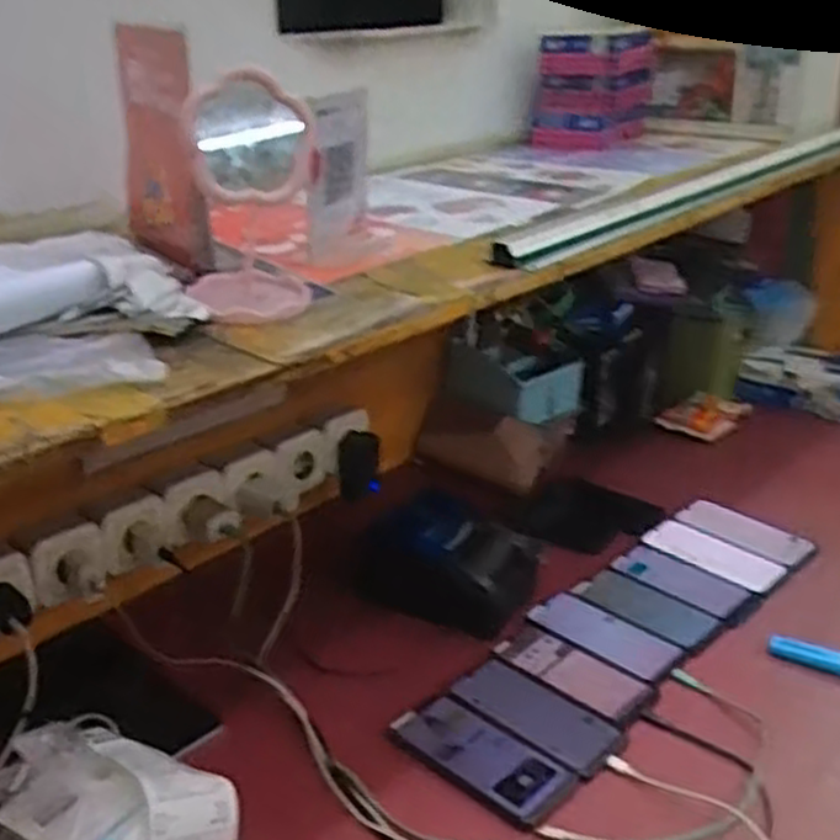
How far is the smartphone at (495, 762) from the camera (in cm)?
87.4
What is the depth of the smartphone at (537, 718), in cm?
92.2
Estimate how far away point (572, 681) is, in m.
0.976
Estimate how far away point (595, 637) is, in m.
1.035
